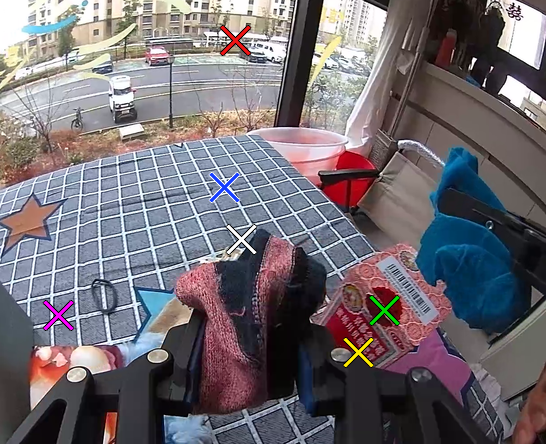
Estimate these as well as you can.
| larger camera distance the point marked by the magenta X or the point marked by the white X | point marked by the white X |
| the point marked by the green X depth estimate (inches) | 6.7 |
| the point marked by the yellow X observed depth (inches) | 7.9 |
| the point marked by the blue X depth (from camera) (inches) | 18.9 |
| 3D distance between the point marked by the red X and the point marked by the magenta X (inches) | 41.2 |
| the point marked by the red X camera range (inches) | 35.0 |
